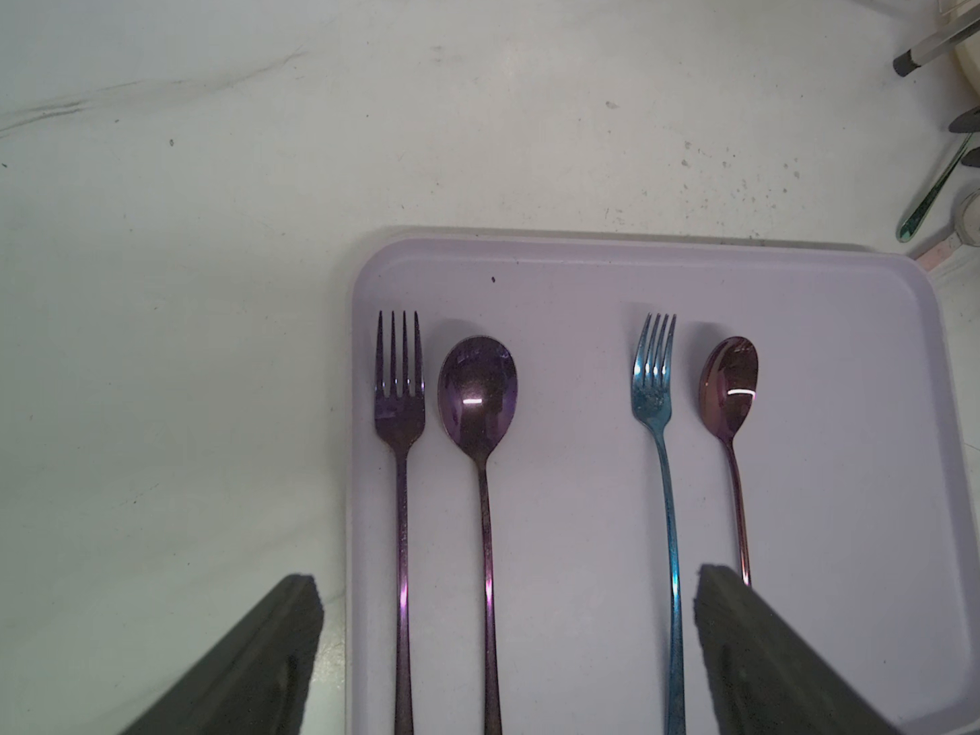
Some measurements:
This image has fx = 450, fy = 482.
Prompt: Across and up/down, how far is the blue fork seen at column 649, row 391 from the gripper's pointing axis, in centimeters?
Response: right by 9.7 cm, down by 5.5 cm

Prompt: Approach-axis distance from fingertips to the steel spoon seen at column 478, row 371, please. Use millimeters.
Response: 120 mm

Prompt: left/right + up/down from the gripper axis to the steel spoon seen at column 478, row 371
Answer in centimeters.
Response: right by 0.1 cm, down by 2.6 cm

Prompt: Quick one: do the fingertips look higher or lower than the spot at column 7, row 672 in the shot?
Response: higher

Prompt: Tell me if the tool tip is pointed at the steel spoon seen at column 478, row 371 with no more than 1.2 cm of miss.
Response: no

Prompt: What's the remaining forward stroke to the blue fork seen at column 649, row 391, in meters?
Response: 0.148 m

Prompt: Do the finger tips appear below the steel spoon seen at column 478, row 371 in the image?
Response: yes

